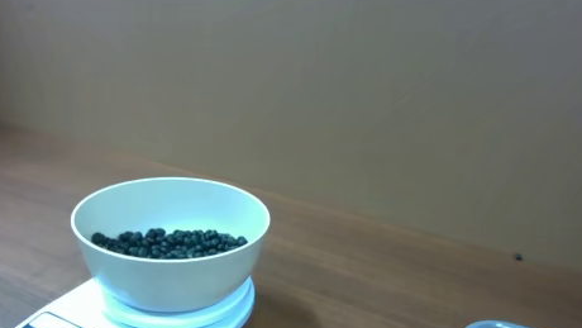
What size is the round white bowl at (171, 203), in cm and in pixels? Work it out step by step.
Actual size ≈ 13.4 cm
Edges: (80, 244), (261, 244)
Size in the image = 261 − 80 = 181 px
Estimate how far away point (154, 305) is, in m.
0.315
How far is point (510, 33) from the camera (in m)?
0.492
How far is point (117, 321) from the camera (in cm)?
33.5
